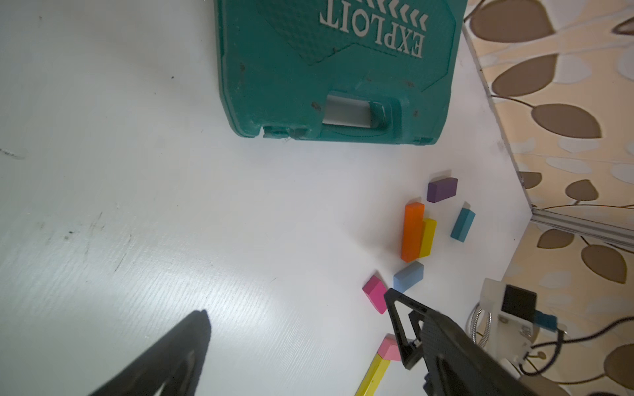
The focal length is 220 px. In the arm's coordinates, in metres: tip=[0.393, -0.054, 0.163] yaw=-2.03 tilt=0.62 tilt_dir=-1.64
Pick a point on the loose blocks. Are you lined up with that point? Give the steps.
Loose blocks: at (411, 233)
Spot straight below the gripper: (233, 220)
Error right in the picture ≈ 0.258 m
Error up in the picture ≈ -0.063 m
Picture right, in the arm's axes = (cos(yaw), sin(yaw)) = (cos(-2.03), sin(-2.03)) = (-0.443, -0.896)
Picture up, in the arm's axes = (-sin(yaw), cos(yaw)) = (0.896, -0.443)
Move = error right * picture right + error up * picture up = 0.258 * (-0.443, -0.896) + (-0.063) * (0.896, -0.443) = (-0.171, -0.203) m
Goal = tip + move = (0.393, -0.054) + (-0.171, -0.203) = (0.222, -0.257) m
Distance to move = sqrt((-0.171)^2 + (-0.203)^2) = 0.265 m
Lined up (within 0.02 m)? 0.265 >= 0.02, so no
